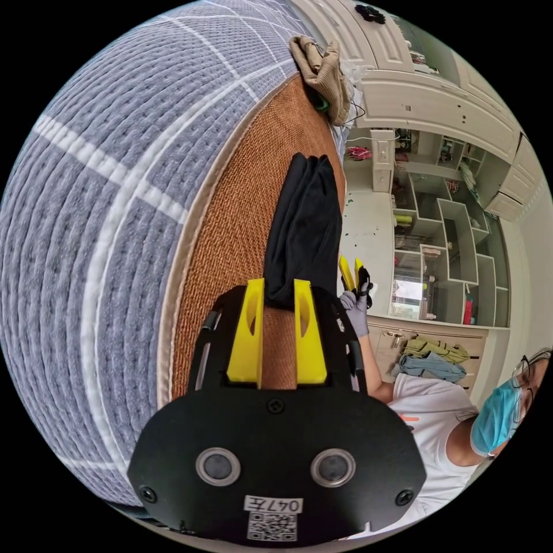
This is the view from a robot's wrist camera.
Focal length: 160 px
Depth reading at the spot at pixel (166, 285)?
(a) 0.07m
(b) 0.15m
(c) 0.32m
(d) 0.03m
(b)
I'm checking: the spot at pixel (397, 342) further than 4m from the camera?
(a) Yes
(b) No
(b)
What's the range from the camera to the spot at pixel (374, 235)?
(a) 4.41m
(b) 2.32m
(b)
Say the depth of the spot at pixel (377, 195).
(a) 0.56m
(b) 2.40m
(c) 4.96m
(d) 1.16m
(b)
